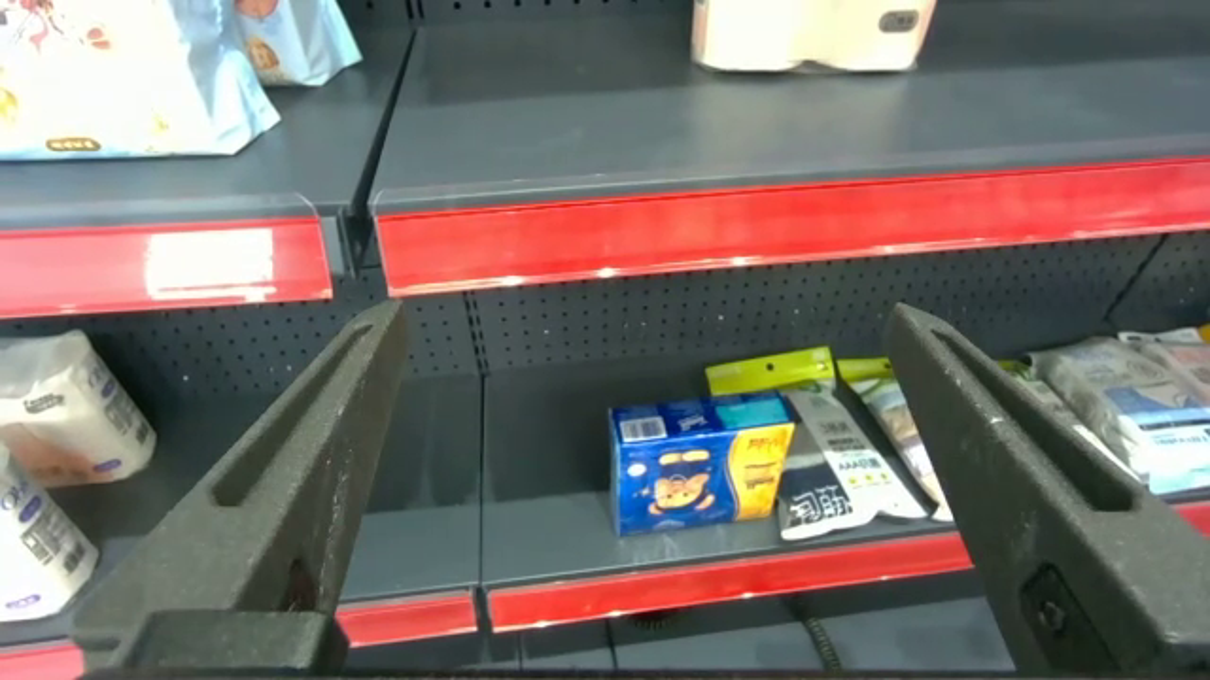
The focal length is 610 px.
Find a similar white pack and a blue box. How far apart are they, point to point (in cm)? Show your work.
Similar white pack: pixel (78, 435), depth ≈ 62.2 cm
Blue box: pixel (700, 446), depth ≈ 54.6 cm
Offset in the image plane ≈ 62.7 cm
Depth offset = 62.2 − 54.6 = 7.6 cm
Straight-line distance = √(offset in the image plane² + depth offset²) = √(62.7² + 7.6²) = 63.2 cm
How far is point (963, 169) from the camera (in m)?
0.32
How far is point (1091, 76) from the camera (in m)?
0.42
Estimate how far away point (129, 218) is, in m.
0.28
